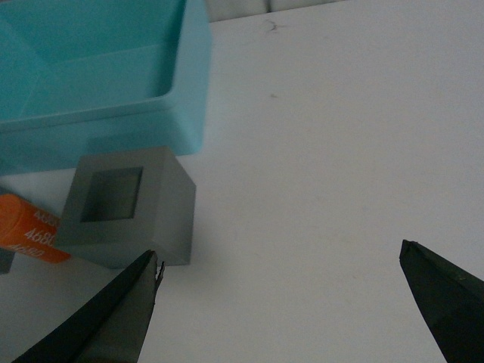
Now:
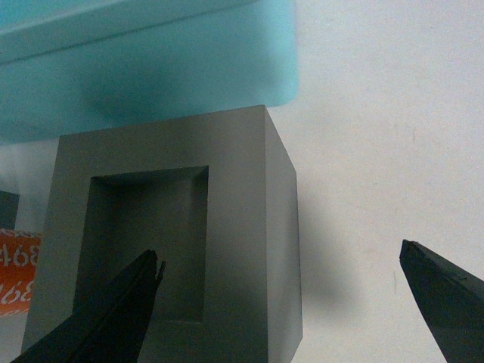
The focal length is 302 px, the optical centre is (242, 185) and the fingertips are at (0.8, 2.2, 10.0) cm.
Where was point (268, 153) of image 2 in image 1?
[166, 166]
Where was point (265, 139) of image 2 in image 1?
[164, 158]
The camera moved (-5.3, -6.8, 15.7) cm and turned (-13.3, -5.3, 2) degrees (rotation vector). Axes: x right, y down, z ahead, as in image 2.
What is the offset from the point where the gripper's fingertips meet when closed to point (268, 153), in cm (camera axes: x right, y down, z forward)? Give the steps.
Same point in image 1: (166, 166)
Lens distortion: small
Without the rotation = (166, 166) rotated by (13.3, 5.3, -2) degrees = (191, 97)
Disparity in x = 191 − 268 = -77 px
Pixels from centre = 191 − 242 = -51 px
Depth = (focal length × move right − pixels from centre × move ahead) / disparity = (302 × (-5.3) − (-51) × 15.7) / (-77) = (-1600.6 − (-800.7)) / (-77) = -799.9 / (-77) = 10.4 cm
Right of the camera = (x − centre x) × depth / focal length = (268 − 242) × 10.4 / 302 = 0.9 cm
Down from the camera = (y − centre y) × depth / focal length = (153 − 185) × 10.4 / 302 = -1.1 cm
From the fingertips = (right, down, depth) − fingertips = (0.9, -1.1, 10.4) − (0.8, 2.2, 10.0) = (0.1, -3.3, 0.4) cm
If I closed now, would that point be between the fingertips? no
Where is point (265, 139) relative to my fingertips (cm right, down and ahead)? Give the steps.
Same point in image 1: (164, 158)
Lens distortion: small
Without the rotation = (164, 158) rotated by (13.3, 5.3, -2) degrees = (188, 88)
Disparity in x = 188 − 265 = -77 px
Pixels from centre = 188 − 242 = -54 px
Depth = (focal length × move right − pixels from centre × move ahead) / disparity = (302 × (-5.3) − (-54) × 15.7) / (-77) = (-1600.6 − (-847.8)) / (-77) = -752.8 / (-77) = 9.8 cm
Right of the camera = (x − centre x) × depth / focal length = (265 − 242) × 9.8 / 302 = 0.7 cm
Down from the camera = (y − centre y) × depth / focal length = (139 − 185) × 9.8 / 302 = -1.5 cm
From the fingertips = (right, down, depth) − fingertips = (0.7, -1.5, 9.8) − (0.8, 2.2, 10.0) = (-0.1, -3.7, -0.2) cm
If I closed now, would that point be between the fingertips? no
